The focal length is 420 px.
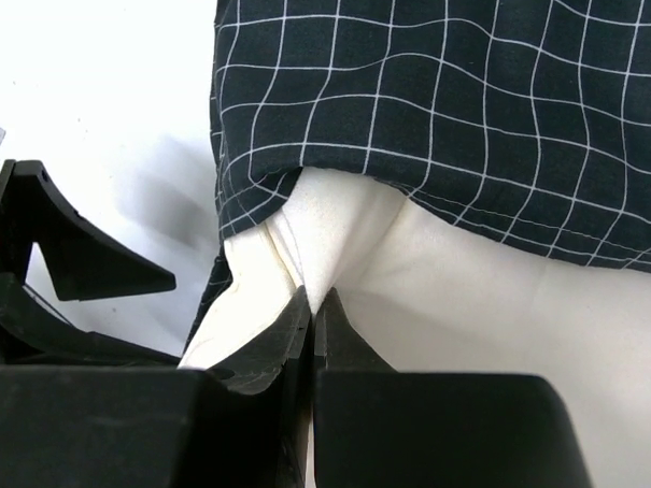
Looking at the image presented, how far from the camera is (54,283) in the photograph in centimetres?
28.5

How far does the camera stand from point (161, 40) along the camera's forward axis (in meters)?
0.317

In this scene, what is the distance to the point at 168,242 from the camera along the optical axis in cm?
35.2

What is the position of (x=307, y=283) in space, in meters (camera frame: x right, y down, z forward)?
(-0.006, 0.013, 0.144)

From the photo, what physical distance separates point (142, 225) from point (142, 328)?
94 millimetres

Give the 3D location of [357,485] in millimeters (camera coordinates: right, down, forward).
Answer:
(2, 16, 29)

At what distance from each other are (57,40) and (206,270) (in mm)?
225

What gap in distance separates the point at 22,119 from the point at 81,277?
18.6cm

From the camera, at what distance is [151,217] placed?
352 mm

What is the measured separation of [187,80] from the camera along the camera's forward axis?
0.318 meters

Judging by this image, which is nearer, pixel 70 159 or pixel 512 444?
pixel 512 444

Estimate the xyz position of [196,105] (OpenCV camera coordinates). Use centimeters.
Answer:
(-9.8, -10.5, 32.0)

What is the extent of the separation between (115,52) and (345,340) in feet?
1.112

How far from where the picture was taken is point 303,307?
11.9cm

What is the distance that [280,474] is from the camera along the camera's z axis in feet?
0.230

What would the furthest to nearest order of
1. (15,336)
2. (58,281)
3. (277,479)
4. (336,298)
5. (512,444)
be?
(58,281)
(15,336)
(336,298)
(277,479)
(512,444)

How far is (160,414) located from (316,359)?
0.178ft

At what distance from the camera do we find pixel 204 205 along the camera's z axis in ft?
1.100

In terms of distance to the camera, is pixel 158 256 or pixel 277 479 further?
pixel 158 256

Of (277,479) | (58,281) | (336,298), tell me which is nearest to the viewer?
(277,479)

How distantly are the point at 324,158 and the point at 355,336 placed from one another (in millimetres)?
76

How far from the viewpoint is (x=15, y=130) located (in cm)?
37.6

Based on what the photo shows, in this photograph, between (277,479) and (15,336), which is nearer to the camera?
(277,479)
